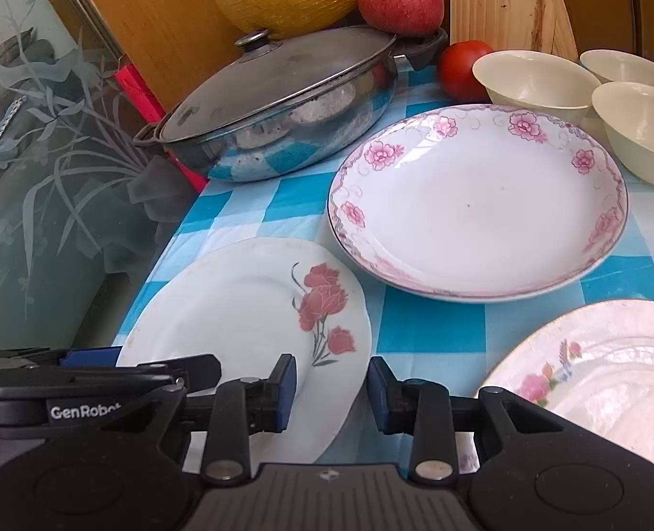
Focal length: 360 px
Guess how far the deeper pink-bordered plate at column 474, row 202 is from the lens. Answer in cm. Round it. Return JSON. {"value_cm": 21}
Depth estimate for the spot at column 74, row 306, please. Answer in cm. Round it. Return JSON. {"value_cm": 58}
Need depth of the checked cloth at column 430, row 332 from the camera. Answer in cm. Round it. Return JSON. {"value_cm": 17}
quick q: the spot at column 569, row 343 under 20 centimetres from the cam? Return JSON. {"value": true}
